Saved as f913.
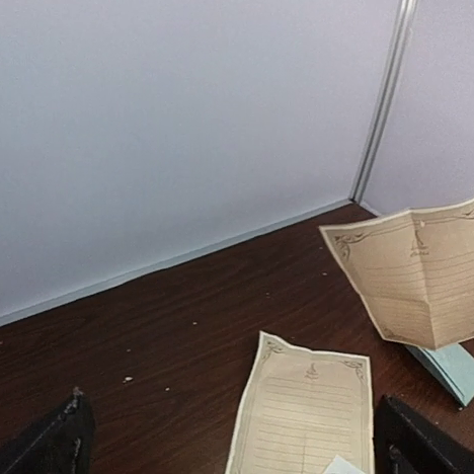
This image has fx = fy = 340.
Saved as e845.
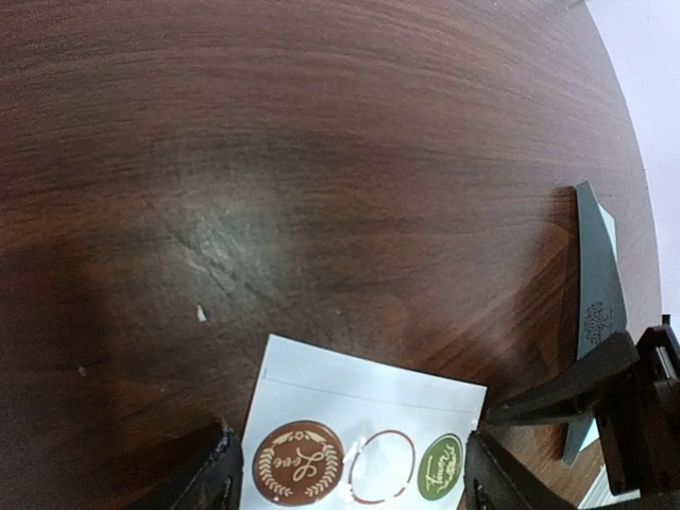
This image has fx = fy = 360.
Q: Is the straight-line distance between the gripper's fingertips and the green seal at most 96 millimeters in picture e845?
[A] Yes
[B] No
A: [A] Yes
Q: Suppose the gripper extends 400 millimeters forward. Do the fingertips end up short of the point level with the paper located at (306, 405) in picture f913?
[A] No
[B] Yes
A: [A] No
